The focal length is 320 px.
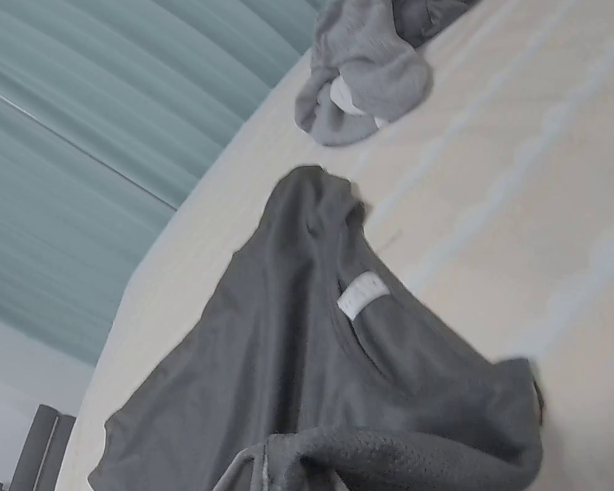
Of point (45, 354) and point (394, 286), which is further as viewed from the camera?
point (45, 354)

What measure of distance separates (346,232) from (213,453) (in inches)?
7.85

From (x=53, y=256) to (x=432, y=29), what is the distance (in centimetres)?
214.2

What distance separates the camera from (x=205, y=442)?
9.43 inches

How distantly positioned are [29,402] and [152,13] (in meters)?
2.561

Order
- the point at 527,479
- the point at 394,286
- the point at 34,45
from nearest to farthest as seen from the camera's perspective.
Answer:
the point at 527,479 → the point at 394,286 → the point at 34,45

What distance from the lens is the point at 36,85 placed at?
113.9cm

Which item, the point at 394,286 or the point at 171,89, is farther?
the point at 171,89

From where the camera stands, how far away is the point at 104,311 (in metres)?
1.874

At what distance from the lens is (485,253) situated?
162 mm

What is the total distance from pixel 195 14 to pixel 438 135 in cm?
144.0

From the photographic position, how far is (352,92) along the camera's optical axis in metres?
0.322

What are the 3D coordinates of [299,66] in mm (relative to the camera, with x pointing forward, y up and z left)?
(989, 590, 13)

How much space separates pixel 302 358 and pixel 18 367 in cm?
263.2

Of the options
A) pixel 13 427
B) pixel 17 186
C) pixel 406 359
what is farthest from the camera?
pixel 13 427

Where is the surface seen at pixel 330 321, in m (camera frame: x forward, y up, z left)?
(0.214, -0.052, -0.017)

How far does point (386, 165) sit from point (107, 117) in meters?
1.553

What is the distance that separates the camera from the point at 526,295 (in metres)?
0.133

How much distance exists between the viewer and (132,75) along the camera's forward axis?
1254 millimetres

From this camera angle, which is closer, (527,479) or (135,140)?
(527,479)

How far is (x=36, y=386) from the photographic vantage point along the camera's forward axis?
1665 millimetres

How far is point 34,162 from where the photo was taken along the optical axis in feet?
4.306

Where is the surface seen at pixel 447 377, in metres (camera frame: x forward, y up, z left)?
(0.134, -0.059, -0.066)
